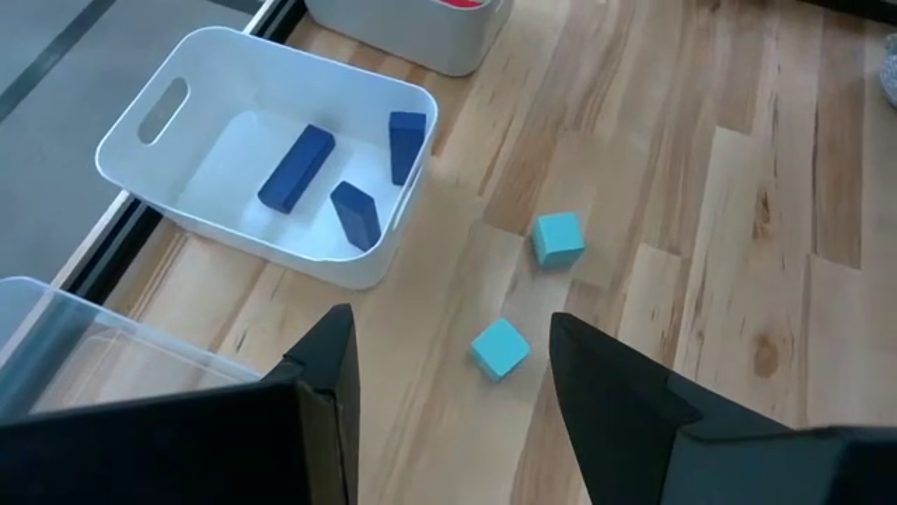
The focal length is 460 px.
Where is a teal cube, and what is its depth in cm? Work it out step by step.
Pixel: (499, 348)
Edges: (480, 365), (518, 332)
Size in the image = sqrt((518 - 480)^2 + (365 - 332)^2) = 50 px
Physical size ≈ 3.4 cm
Distance = focal length * physical size / size in the image = 460 * 3.4 / 50 = 31.3 cm
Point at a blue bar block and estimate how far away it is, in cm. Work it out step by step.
Pixel: (288, 183)
Edges: (271, 207), (323, 130)
Size in the image = sqrt((323 - 271)^2 + (207 - 130)^2) = 93 px
Physical size ≈ 7.8 cm
Distance = focal length * physical size / size in the image = 460 * 7.8 / 93 = 38.6 cm
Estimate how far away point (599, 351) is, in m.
0.082
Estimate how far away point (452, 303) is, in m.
0.343
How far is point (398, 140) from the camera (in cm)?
31.8
